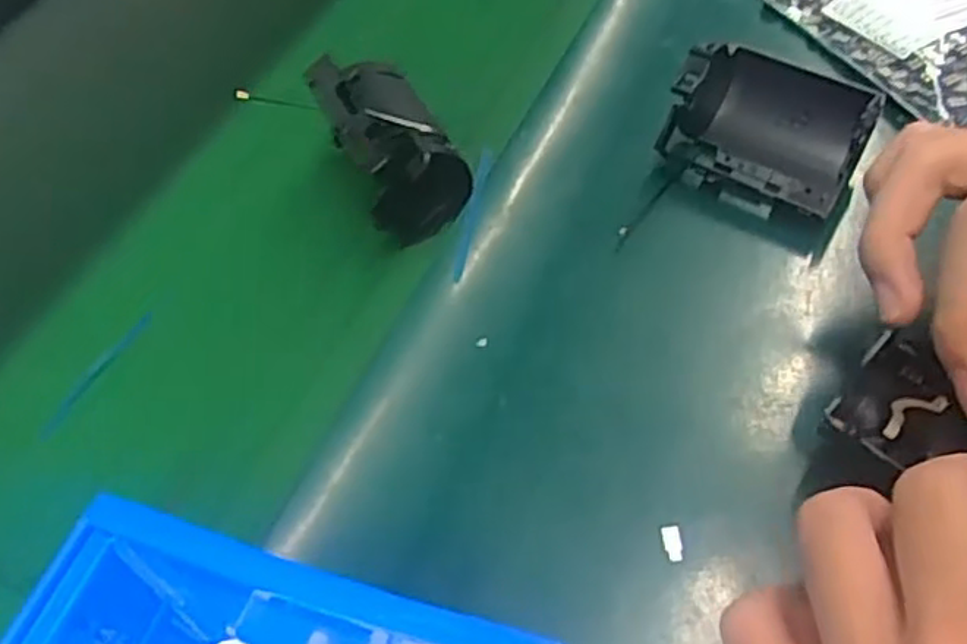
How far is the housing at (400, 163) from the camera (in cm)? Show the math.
Opposite edges: (328, 56), (422, 242)
True size ≈ 8.2 cm
Apparent size = √((422 − 328)² + (242 − 56)²) = 208 px
Focal length ≈ 880 px
Distance from the camera = focal length × true size / apparent size = 880 × 8.2 / 208 = 34.7 cm
